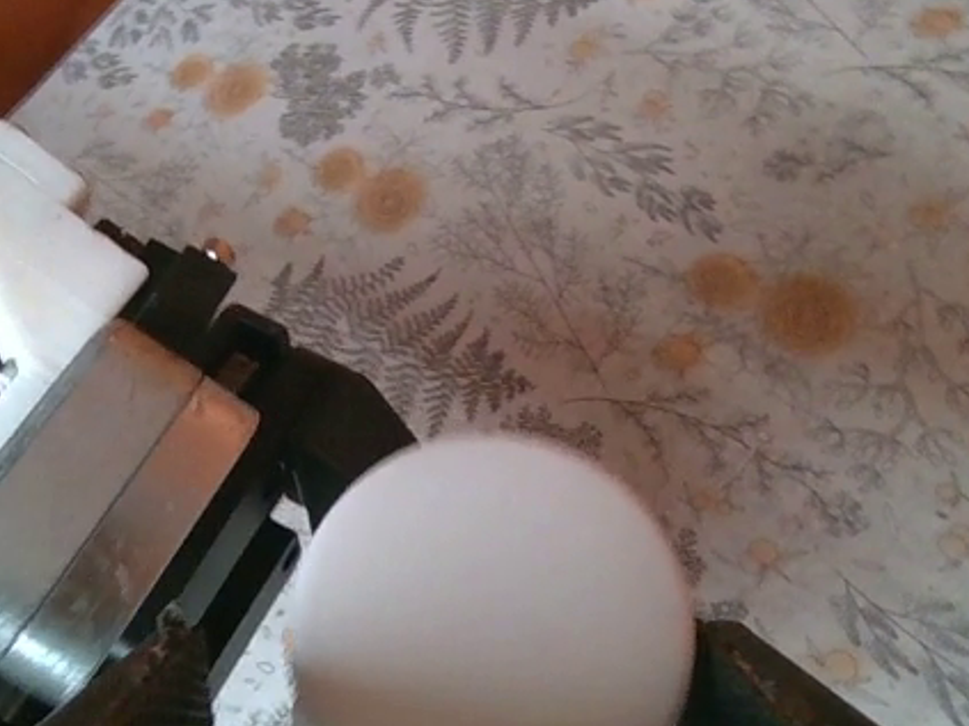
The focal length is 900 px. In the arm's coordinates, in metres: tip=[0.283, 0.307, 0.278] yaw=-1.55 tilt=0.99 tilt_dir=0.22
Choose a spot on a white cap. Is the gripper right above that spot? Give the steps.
White cap: pixel (491, 651)
Where the gripper would land: (443, 671)
Offset right in the image ~ 0.008 m
Offset up in the image ~ -0.001 m
Image right, in the arm's axes = (cos(yaw), sin(yaw)) = (cos(-1.55), sin(-1.55)) = (0.021, -1.000)
Image up, in the arm's axes = (-sin(yaw), cos(yaw)) = (1.000, 0.021)
Move = offset right * image right + offset up * image up = 0.008 * (0.021, -1.000) + (-0.001) * (1.000, 0.021) = (-0.001, -0.008) m
Target = tip + move = (0.283, 0.307) + (-0.001, -0.008) = (0.282, 0.299) m
Distance to move = sqrt((-0.001)**2 + (-0.008)**2) = 0.008 m
Lined up (within 0.02 m)? 0.008 < 0.02, so yes
